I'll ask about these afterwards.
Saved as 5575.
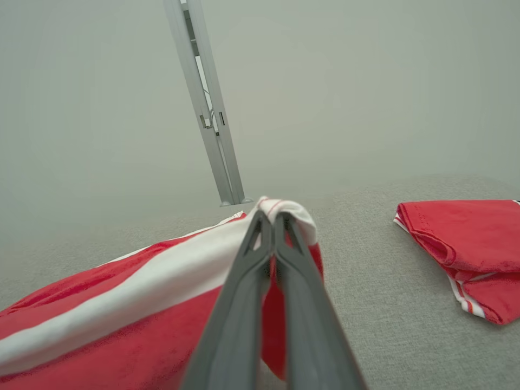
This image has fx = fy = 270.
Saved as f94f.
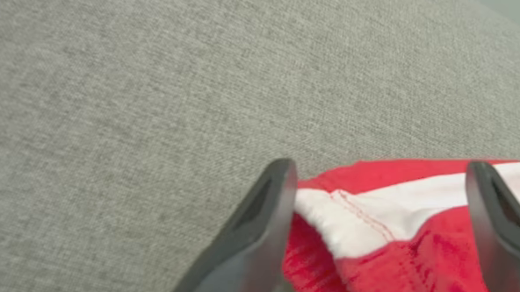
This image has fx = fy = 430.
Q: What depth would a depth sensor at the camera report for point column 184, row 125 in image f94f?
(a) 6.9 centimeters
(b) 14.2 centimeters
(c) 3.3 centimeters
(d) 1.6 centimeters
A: b
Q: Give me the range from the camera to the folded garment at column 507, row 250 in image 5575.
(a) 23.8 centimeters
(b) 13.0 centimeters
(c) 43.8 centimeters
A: a
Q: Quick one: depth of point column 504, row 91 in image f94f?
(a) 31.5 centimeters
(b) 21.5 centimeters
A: b
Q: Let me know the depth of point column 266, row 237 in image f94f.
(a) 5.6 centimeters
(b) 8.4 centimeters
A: b
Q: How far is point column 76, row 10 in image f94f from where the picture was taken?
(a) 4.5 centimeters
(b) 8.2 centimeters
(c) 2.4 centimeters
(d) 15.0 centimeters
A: d
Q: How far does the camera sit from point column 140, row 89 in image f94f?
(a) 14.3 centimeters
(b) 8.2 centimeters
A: a
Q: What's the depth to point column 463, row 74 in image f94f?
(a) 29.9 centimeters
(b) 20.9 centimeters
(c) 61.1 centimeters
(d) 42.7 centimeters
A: b
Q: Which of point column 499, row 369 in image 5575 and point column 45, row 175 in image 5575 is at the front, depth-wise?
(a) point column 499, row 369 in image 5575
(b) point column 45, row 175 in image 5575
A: a
